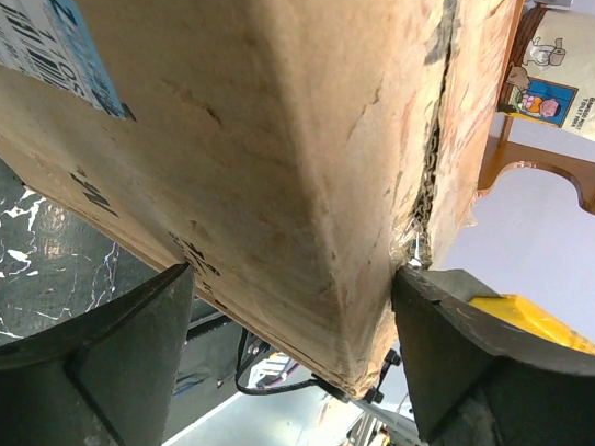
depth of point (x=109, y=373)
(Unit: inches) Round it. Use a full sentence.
Point (x=109, y=373) has a depth from the camera of 3 inches.
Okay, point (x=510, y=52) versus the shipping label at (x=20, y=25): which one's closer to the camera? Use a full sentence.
Of point (x=510, y=52) and the shipping label at (x=20, y=25), the camera is closer to the shipping label at (x=20, y=25).
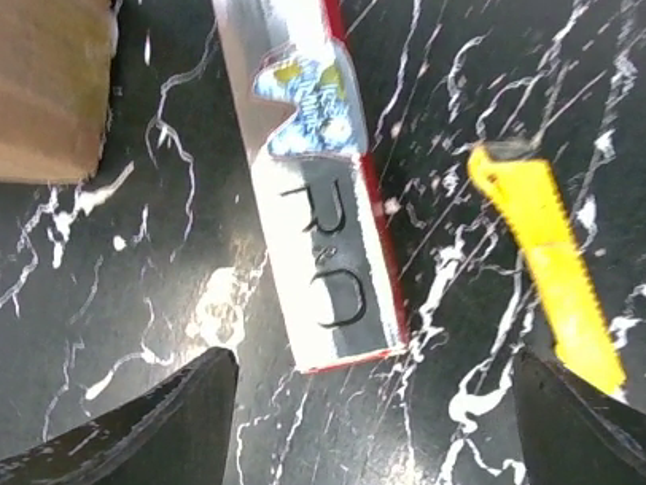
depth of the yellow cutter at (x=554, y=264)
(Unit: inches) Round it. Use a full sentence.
The yellow cutter at (x=554, y=264) has a depth from the camera of 11 inches.
